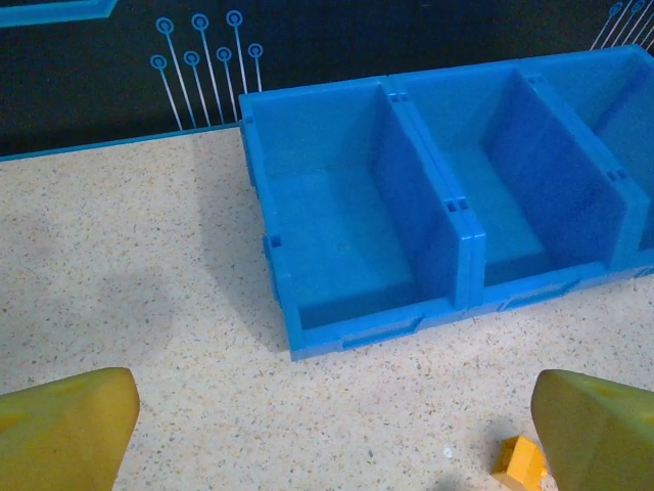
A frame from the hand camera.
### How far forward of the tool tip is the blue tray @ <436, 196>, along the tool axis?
24.2 centimeters.

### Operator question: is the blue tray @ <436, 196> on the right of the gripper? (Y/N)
Y.

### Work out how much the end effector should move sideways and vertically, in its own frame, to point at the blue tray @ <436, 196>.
8.4 centimeters to the right / 4.0 centimeters down.

